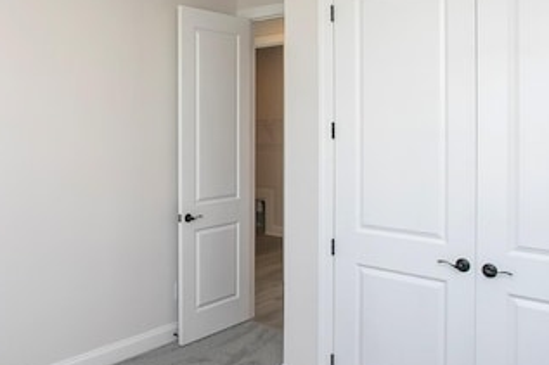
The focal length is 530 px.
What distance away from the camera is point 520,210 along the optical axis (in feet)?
8.21

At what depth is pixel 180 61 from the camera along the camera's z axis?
3498 mm

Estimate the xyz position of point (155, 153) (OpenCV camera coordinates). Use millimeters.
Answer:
(-837, -208, 3596)

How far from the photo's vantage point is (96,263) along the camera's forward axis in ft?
10.8

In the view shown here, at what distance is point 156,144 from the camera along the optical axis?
3601 millimetres

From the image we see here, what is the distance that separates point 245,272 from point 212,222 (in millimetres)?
593

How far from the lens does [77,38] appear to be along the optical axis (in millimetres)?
3021

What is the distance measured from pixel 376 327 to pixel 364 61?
1389mm

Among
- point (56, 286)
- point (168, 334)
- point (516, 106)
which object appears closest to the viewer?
point (516, 106)

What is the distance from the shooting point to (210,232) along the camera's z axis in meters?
3.90

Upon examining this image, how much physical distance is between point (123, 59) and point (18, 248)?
1.34 m

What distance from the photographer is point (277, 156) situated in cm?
769

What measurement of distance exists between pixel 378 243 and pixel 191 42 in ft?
5.94

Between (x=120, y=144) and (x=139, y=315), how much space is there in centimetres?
117

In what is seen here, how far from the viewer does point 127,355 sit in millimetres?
3497

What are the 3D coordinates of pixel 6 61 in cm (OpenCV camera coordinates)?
(-147, -66, 267)

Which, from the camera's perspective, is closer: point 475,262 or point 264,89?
point 475,262

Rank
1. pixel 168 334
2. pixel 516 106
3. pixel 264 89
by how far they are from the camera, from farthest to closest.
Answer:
pixel 264 89 → pixel 168 334 → pixel 516 106

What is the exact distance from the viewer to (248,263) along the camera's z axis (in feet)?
14.1

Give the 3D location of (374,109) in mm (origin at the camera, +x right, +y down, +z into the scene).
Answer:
(503, -386, 2813)

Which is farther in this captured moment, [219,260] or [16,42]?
[219,260]

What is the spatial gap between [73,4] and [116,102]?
67 cm

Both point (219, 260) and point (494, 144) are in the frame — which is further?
point (219, 260)
